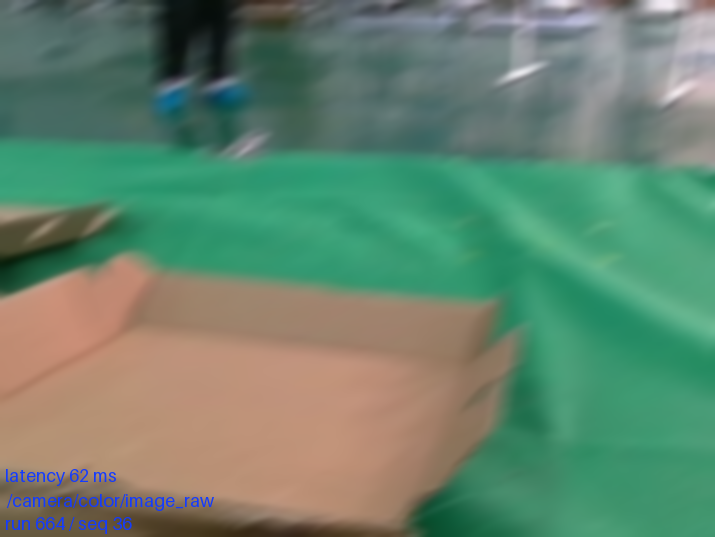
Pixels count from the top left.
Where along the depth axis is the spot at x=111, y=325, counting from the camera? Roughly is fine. 0.46 meters
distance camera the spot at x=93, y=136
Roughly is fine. 3.36 meters
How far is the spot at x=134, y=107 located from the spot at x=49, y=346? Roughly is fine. 3.54 meters
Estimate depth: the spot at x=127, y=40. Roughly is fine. 4.97 meters
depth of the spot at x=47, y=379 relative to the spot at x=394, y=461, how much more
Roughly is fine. 0.08 meters
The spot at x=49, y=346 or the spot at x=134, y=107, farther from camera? The spot at x=134, y=107
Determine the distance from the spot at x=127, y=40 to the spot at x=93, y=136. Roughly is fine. 1.89 meters
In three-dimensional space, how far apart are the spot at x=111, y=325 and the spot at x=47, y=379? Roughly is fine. 0.07 meters
